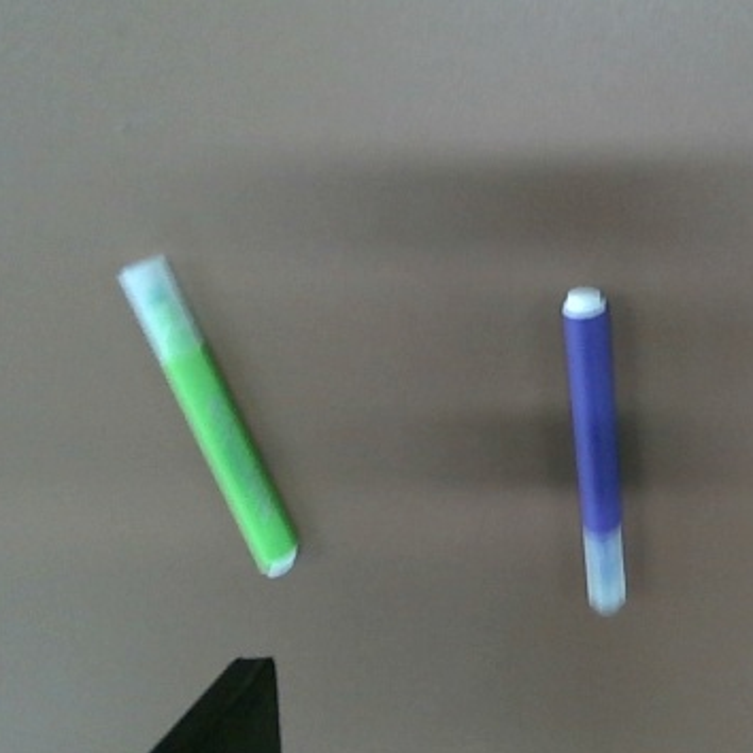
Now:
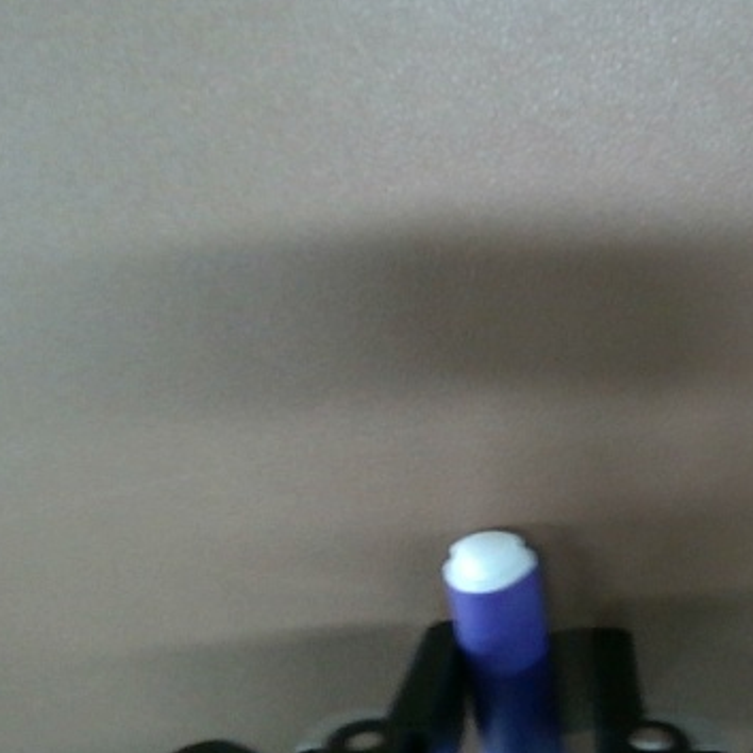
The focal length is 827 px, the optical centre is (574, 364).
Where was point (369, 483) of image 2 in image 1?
[553, 248]
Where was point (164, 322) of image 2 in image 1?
[466, 156]
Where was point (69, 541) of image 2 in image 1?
[395, 263]
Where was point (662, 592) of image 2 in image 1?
[687, 317]
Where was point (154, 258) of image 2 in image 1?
[466, 124]
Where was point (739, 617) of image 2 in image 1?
[722, 334]
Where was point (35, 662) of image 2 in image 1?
[365, 326]
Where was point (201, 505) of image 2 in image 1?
[467, 251]
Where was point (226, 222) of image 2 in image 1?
[505, 111]
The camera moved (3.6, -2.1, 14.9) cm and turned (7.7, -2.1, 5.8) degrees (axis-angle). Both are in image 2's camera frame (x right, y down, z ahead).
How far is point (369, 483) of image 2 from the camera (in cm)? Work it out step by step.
Same point in image 1: (553, 248)
Lens distortion: small
Corrected for the turn = (553, 248) rotated by (-7.7, 2.1, -5.8) degrees = (577, 361)
Disparity in x = 577 - 369 = 208 px
Pixels from centre = 577 - 574 = 3 px
Depth = (focal length * move right - pixels from centre * move ahead) / disparity = (827 * 3.6 - 3 * 14.9) / 208 = (2977.2 - 44.7) / 208 = 2932.5 / 208 = 14.1 cm
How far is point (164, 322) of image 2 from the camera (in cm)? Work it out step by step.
Same point in image 1: (466, 156)
Lens distortion: small
Corrected for the turn = (466, 156) rotated by (-7.7, 2.1, -5.8) degrees = (484, 281)
Disparity in x = 484 - 164 = 320 px
Pixels from centre = 484 - 574 = -90 px
Depth = (focal length * move right - pixels from centre * move ahead) / disparity = (827 * 3.6 - (-90) * 14.9) / 320 = (2977.2 - (-1341)) / 320 = 4318.2 / 320 = 13.5 cm
